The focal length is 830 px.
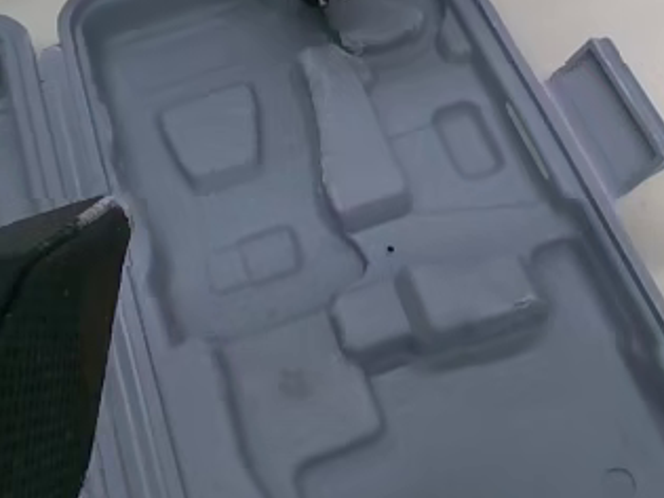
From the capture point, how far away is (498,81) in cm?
22.0

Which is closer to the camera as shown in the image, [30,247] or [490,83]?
[30,247]

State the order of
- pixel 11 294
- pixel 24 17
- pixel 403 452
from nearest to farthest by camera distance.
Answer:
pixel 11 294
pixel 403 452
pixel 24 17

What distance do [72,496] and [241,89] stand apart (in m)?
0.17

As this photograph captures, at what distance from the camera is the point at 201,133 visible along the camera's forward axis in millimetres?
229

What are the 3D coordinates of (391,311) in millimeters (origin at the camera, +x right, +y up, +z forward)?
(14, -15, 198)

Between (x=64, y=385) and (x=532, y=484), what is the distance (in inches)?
5.37

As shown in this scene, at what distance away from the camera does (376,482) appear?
0.628 ft

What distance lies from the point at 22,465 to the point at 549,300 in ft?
0.51

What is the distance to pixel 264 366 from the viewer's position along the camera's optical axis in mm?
201

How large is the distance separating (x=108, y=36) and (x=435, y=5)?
0.322 feet

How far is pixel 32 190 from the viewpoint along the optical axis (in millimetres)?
208

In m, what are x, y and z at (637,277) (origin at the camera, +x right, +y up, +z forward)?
(0.071, -0.007, 0.190)

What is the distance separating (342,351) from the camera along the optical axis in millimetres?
199

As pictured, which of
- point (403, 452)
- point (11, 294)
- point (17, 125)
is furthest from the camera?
point (17, 125)

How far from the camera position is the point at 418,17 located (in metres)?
0.24

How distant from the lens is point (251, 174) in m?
0.23

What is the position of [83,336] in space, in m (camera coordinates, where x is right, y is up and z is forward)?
(-0.026, -0.009, 0.086)

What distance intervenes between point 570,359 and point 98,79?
14.8cm

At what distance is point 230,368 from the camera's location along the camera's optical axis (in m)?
0.20

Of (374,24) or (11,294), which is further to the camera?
(374,24)

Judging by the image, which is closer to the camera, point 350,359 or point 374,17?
point 350,359
